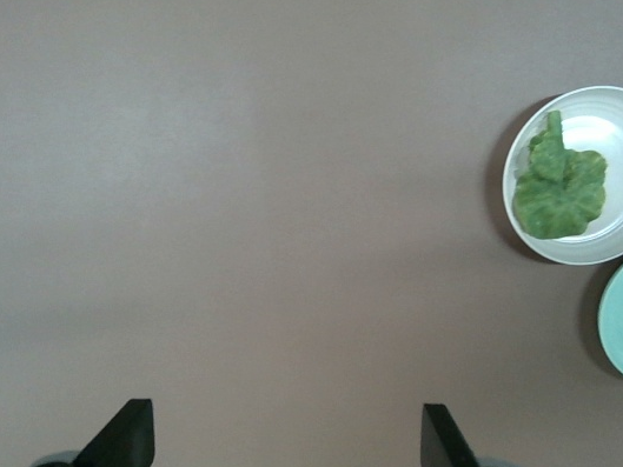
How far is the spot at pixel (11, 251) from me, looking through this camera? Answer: Along the camera's viewing axis, the spot at pixel (11, 251) is 552mm out.
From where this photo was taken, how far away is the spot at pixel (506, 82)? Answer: The distance from the camera to the spot at pixel (506, 82) is 513mm.
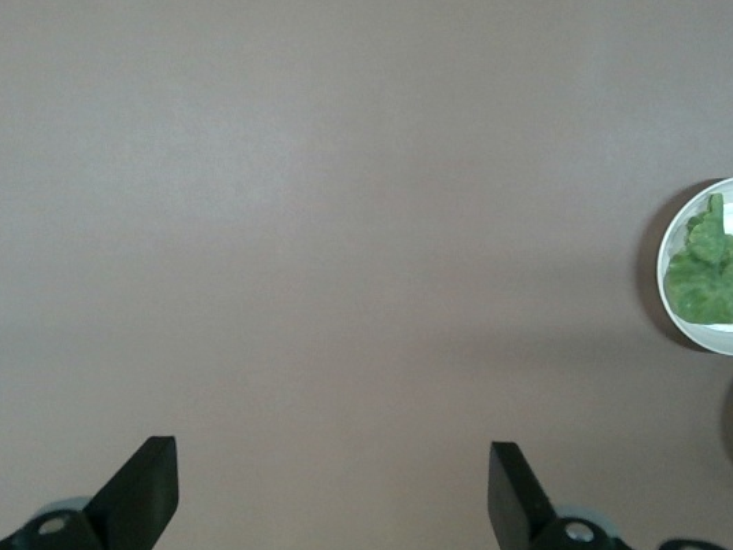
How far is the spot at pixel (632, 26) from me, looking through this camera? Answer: Along the camera's viewing axis, the spot at pixel (632, 26) is 568mm out.
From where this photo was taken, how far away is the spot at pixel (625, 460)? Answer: The distance from the camera to the spot at pixel (625, 460) is 630mm.
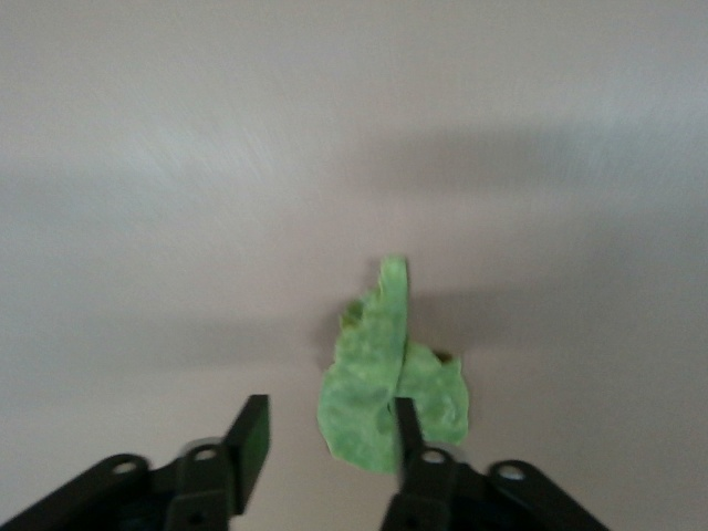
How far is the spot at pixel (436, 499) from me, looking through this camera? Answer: Along the camera's viewing axis, the spot at pixel (436, 499) is 92mm out.
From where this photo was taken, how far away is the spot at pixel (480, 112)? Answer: The distance from the camera to the spot at pixel (480, 112) is 227mm.
